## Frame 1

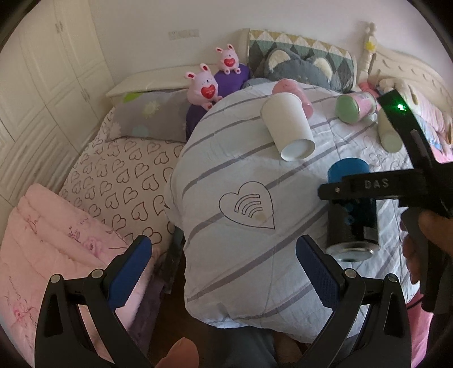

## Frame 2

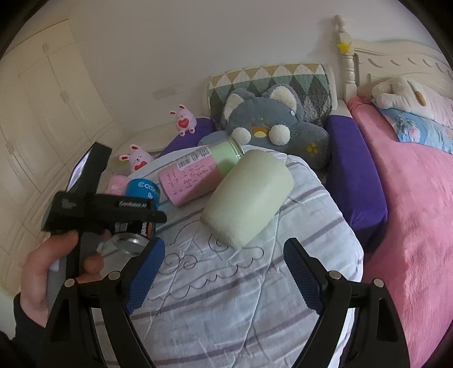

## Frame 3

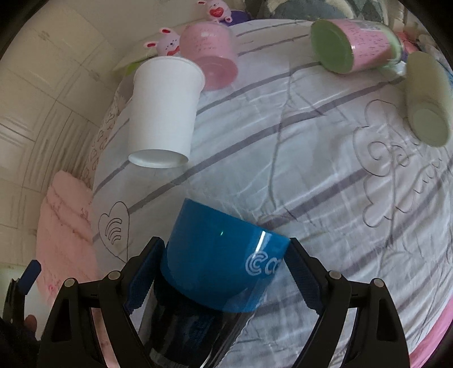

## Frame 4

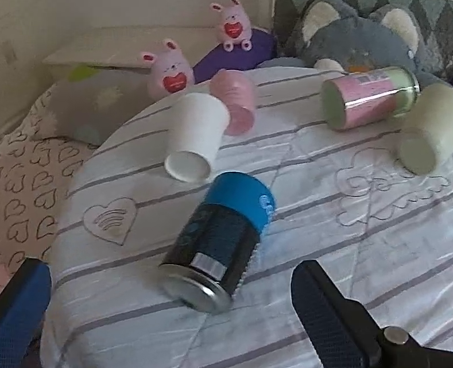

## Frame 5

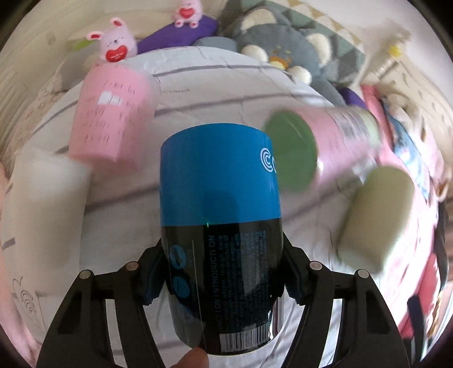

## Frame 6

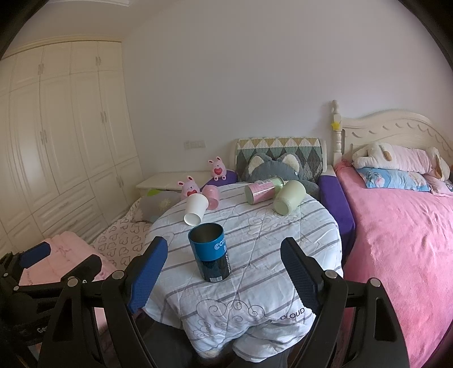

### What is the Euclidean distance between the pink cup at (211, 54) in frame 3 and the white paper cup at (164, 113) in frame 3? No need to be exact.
8 cm.

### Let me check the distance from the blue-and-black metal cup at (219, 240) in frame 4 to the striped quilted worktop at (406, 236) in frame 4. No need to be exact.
19 cm.

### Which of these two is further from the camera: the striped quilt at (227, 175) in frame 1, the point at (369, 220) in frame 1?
The striped quilt at (227, 175) in frame 1.

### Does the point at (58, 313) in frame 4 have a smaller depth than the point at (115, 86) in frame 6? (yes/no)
Yes.

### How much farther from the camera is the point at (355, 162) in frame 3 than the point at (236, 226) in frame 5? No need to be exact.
5 cm.

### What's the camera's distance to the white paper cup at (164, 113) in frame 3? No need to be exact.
11 cm.

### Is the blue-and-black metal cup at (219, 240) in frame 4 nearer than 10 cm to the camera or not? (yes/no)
No.

